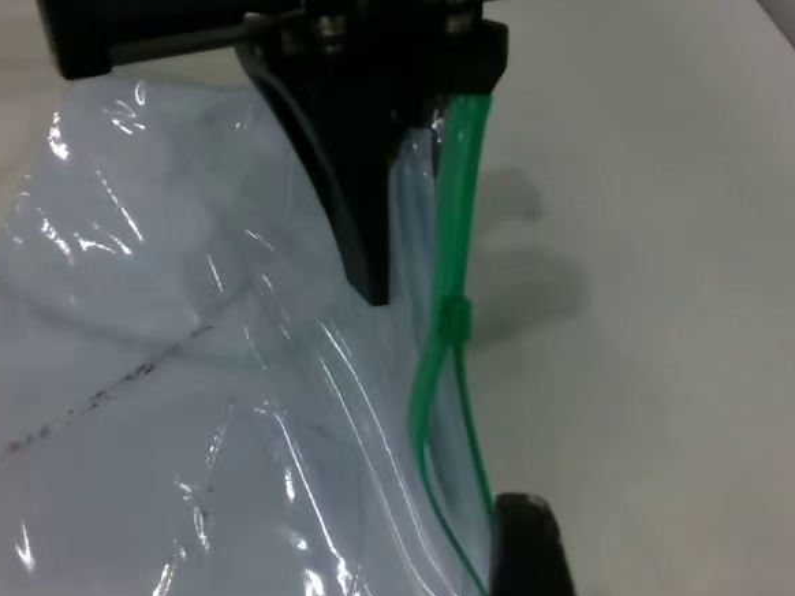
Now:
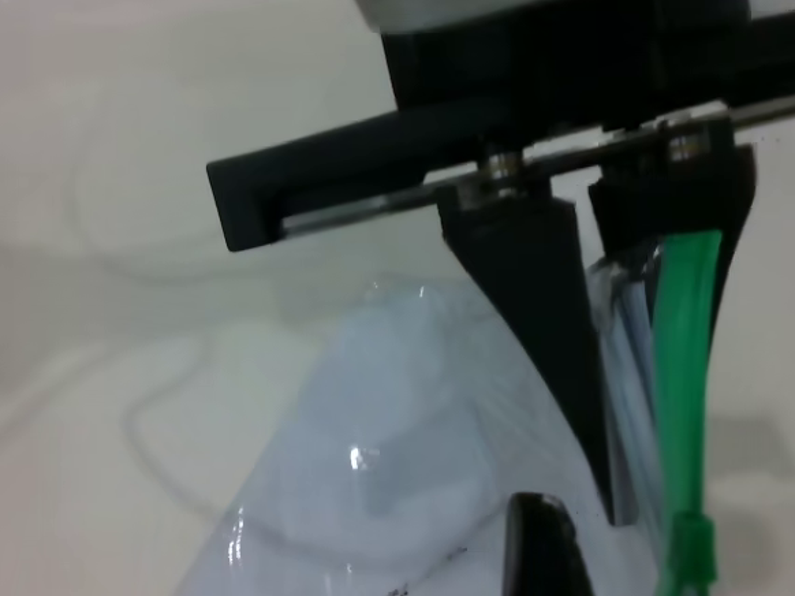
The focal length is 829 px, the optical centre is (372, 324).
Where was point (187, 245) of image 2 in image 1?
[3, 19]
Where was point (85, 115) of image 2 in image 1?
out of view
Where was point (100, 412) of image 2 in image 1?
out of view
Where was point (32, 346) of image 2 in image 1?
out of view
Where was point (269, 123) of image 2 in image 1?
out of view
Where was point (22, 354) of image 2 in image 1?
out of view
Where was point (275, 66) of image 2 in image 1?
out of view
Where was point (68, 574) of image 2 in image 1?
out of view
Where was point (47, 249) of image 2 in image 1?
out of view
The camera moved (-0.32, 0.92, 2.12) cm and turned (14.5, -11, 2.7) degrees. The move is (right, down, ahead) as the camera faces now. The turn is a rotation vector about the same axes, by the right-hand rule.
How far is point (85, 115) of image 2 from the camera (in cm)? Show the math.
Same point in image 1: out of view, so can't triangulate
Depth by eye ~ 46.2 cm
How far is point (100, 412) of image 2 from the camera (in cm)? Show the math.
Same point in image 1: out of view, so can't triangulate
Depth by eye ~ 34.3 cm
